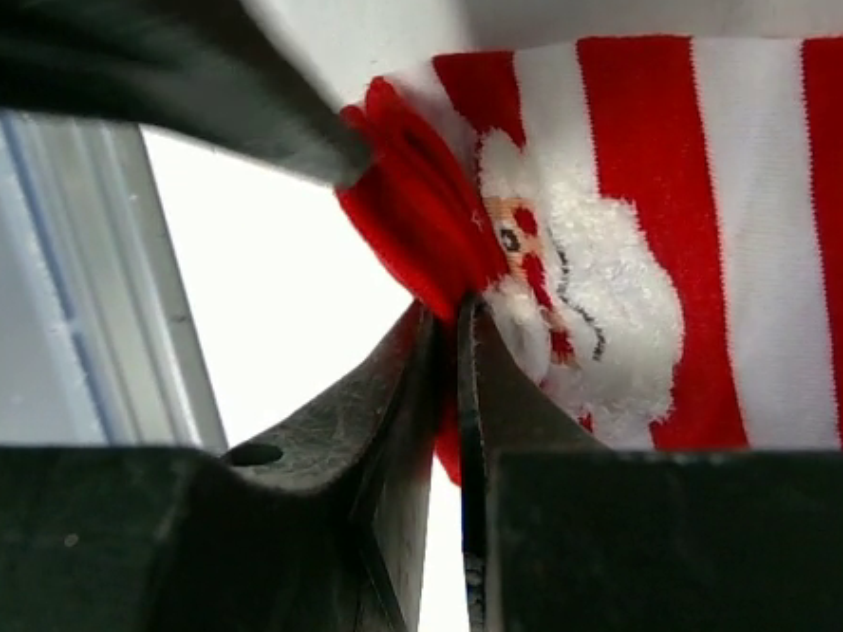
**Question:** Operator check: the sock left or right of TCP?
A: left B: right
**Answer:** B

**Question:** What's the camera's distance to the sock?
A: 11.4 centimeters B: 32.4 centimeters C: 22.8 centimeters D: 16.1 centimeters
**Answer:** A

